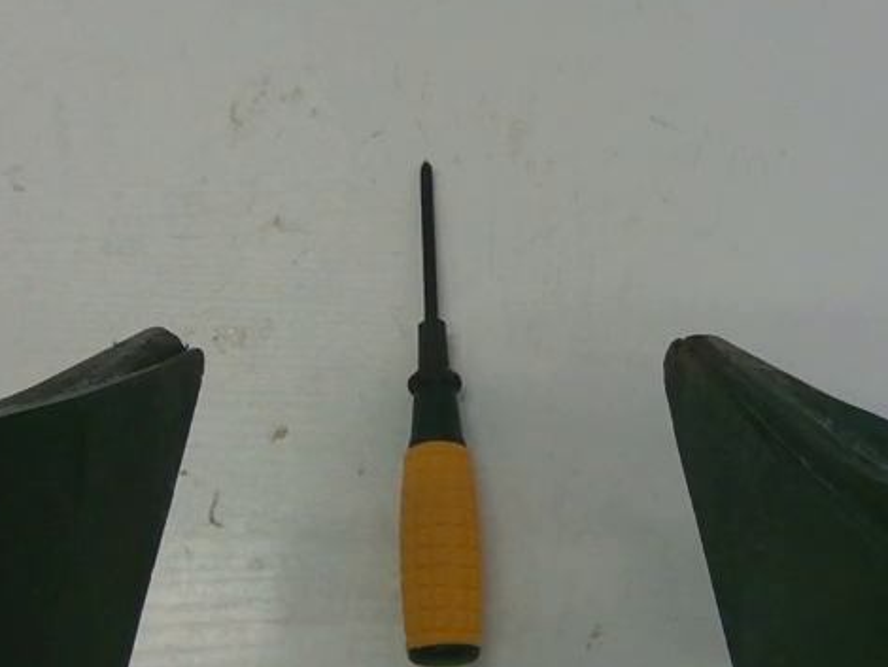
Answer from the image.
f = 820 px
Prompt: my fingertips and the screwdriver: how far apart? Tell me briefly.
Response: 87 millimeters from the fingertips.

